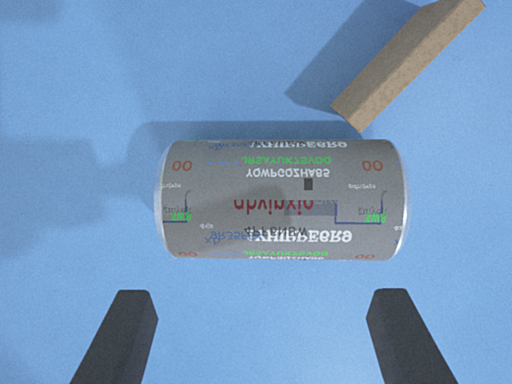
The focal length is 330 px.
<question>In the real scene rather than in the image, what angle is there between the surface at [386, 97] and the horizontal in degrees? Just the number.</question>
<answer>0</answer>
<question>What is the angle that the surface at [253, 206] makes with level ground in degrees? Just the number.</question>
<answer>18</answer>
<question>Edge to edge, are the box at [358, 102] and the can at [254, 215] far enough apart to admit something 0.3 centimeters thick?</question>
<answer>yes</answer>
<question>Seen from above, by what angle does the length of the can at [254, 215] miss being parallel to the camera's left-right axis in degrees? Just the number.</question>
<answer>1</answer>
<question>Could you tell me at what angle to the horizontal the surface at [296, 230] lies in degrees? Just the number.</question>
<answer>2</answer>
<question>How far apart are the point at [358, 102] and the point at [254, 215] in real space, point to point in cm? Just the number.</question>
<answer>7.2</answer>
